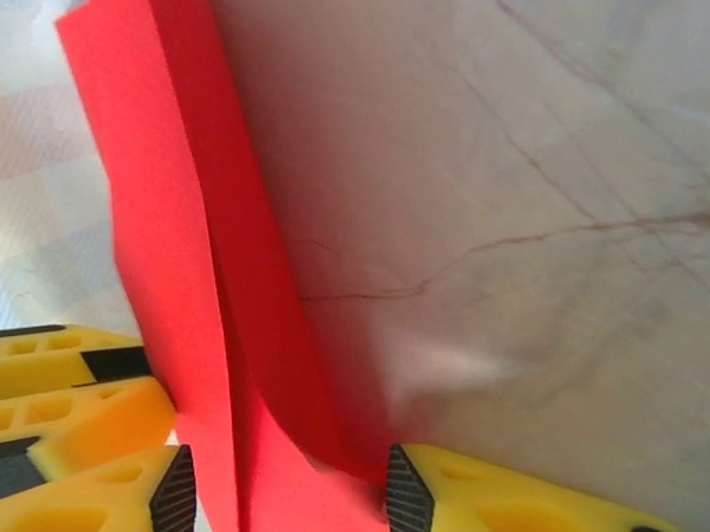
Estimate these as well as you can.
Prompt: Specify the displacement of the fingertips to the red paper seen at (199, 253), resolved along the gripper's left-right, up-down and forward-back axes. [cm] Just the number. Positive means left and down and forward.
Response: [1.7, -2.9, 2.6]

